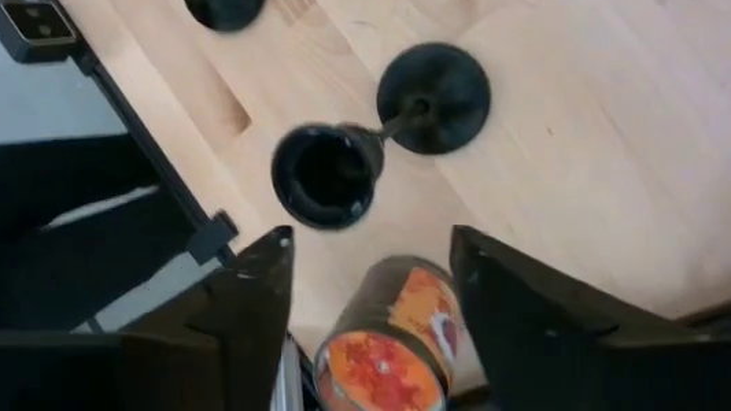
depth of the orange jar at (387, 355):
24 centimeters
left or right from the jaws to the orange jar at (387, 355):
right
fingertips → the holder at (431, 99):
17 centimeters
the orange jar at (387, 355) vertical offset from gripper line, gripper frame:
down by 12 centimeters
